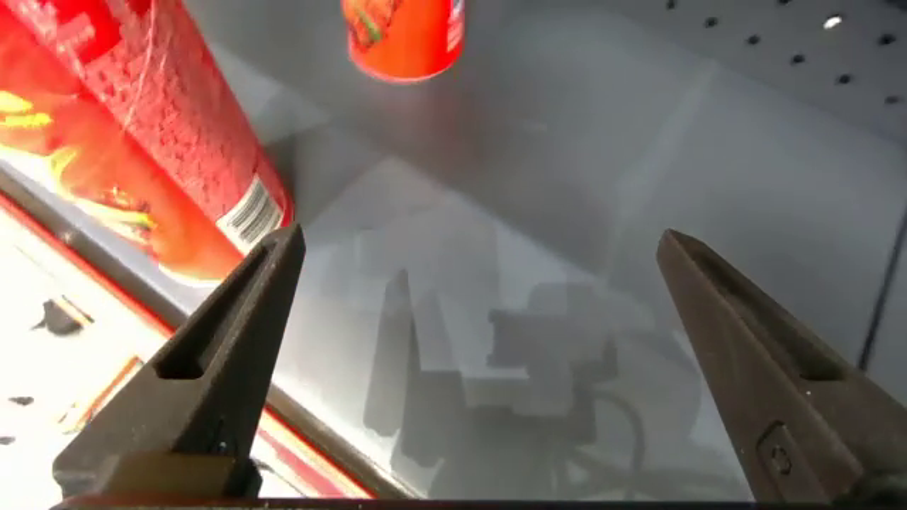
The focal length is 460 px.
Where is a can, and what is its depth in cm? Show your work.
Location: (404, 37)
Endpoints: (349, 41), (462, 41)
Apparent span = 462 - 349 = 113 px
Actual span ~ 6.5 cm
Distance = focal length * actual span / apparent span = 460 * 6.5 / 113 = 26.5 cm
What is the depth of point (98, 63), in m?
0.107
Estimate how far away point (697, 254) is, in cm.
10.7
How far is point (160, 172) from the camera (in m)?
0.141
